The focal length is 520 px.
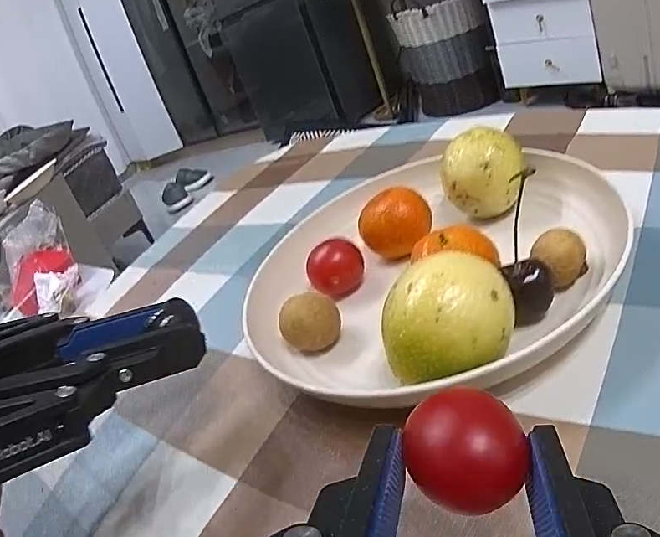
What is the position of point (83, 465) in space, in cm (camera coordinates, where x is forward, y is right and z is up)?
(28.8, -16.7, -11.7)

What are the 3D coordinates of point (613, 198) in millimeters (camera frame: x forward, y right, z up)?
(241, 148, 40)

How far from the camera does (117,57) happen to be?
3.486 metres

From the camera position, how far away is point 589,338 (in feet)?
0.679

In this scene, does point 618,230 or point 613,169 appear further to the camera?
point 613,169

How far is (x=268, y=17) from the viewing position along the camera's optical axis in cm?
232.5

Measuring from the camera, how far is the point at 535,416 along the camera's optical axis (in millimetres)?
186

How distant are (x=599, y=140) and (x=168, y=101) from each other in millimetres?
3678

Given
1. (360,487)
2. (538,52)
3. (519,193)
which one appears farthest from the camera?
(538,52)

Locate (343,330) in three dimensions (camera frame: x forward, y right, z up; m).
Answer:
(0.281, 0.007, -0.034)

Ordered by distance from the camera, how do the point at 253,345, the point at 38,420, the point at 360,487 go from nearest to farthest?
the point at 360,487
the point at 38,420
the point at 253,345

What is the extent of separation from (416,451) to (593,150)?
0.323m

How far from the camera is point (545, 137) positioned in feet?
1.302

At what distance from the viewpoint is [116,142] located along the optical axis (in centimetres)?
393.9

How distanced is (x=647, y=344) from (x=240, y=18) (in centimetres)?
270.5

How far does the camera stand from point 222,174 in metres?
2.844

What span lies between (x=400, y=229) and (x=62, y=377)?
0.199m

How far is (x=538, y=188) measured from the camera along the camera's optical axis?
306mm

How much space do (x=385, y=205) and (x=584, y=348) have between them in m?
0.144

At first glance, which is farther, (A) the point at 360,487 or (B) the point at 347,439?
(B) the point at 347,439

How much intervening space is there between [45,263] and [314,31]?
69.74 inches

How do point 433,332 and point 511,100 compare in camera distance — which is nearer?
point 433,332

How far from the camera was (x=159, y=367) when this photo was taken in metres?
0.216
